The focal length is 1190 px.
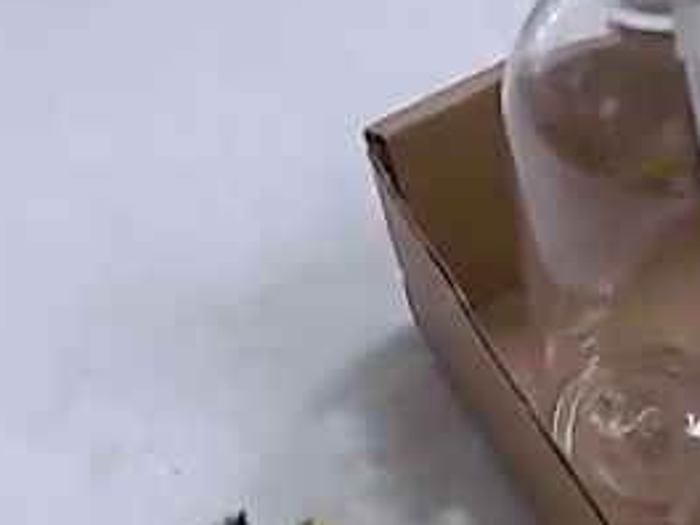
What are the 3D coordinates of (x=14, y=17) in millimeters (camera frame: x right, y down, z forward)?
(-93, -68, 341)

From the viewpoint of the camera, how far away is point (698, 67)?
0.468 feet

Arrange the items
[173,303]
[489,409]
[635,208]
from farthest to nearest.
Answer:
[173,303] > [489,409] > [635,208]

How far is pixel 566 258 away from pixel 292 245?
0.350ft

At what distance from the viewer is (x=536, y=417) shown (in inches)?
6.56

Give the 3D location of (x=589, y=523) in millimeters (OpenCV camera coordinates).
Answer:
(33, 36, 162)

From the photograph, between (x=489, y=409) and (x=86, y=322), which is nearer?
(x=489, y=409)

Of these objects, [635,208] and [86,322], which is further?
[86,322]

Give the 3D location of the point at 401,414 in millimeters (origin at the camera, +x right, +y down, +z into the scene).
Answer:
(10, 29, 229)

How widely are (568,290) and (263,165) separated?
0.12m

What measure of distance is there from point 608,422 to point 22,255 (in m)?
0.14

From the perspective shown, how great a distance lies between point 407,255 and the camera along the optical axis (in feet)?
0.71

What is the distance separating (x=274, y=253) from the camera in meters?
0.26

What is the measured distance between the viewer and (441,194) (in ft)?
0.71

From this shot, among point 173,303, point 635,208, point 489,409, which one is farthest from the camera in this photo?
point 173,303

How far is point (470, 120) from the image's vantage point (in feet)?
0.69

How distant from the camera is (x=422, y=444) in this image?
224 mm

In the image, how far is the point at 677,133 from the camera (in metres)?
0.15

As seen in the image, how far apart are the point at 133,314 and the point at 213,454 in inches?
1.71

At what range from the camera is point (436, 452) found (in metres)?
0.22

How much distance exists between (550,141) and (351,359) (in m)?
0.10

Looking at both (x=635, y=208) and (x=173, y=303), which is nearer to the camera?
(x=635, y=208)

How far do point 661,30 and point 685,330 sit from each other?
9.7 cm
